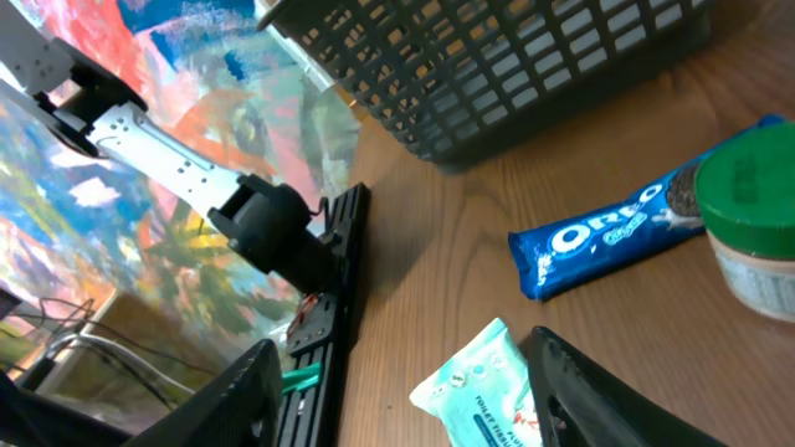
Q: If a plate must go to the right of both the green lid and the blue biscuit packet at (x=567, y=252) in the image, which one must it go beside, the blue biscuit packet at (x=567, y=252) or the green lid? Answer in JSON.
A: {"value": "the green lid"}
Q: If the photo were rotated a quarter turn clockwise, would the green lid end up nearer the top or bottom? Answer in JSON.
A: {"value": "bottom"}
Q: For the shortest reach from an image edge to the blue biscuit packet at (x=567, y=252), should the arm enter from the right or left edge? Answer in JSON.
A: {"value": "right"}
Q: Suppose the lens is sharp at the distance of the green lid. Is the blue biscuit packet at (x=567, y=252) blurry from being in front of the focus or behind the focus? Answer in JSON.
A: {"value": "behind the focus"}
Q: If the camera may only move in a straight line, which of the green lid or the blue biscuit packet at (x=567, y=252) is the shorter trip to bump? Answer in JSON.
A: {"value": "the green lid"}
